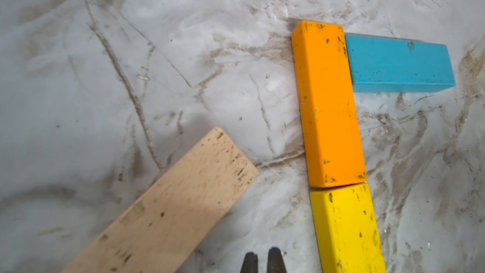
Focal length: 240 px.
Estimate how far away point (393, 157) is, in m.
0.154
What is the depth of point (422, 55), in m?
0.159
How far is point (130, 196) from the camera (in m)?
0.103
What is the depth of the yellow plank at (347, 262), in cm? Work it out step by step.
Real size ≈ 3.2 cm
Endpoints: (322, 267), (383, 256)
Size in pixels = √((383 - 322)² + (267 - 256)²) = 62 px
Depth = focal length × real size / size in pixels = 240 × 3.2 / 62 = 12.4 cm
